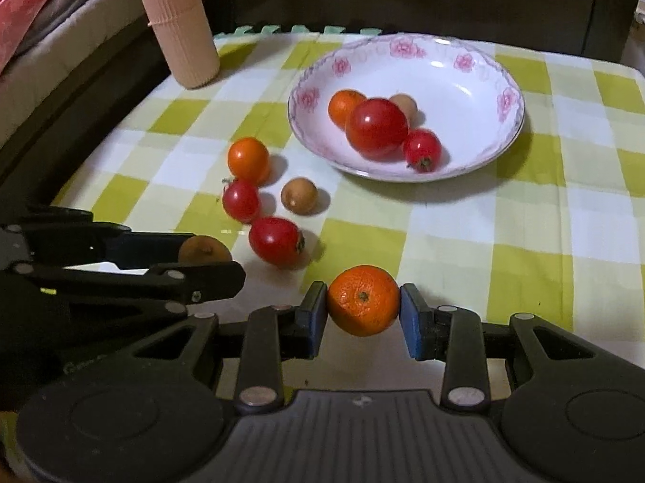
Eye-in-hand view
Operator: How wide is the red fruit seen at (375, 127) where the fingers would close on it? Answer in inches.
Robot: Probably around 1.6 inches.
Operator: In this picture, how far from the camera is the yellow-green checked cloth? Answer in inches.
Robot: Around 8.1 inches.
